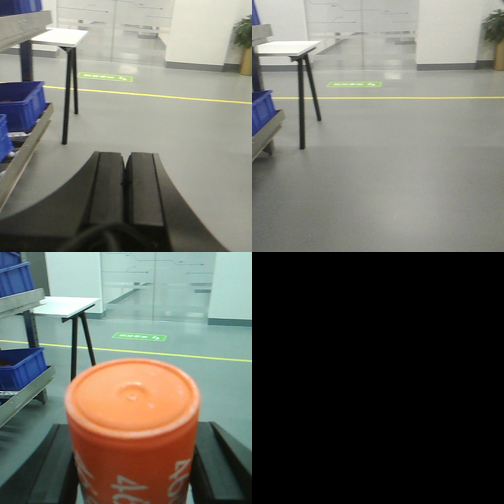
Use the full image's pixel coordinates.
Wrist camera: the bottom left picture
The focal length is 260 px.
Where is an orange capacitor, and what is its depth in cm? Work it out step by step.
Position in the image: (132, 425)
Edge pixels: (70, 431), (196, 431)
Span in the image = 196 − 70 = 126 px
True span ≈ 4.0 cm
Distance = focal length × true span / span in the image = 260 × 4.0 / 126 = 8.3 cm
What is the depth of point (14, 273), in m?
1.462
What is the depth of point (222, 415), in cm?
191.8
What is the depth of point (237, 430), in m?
1.756
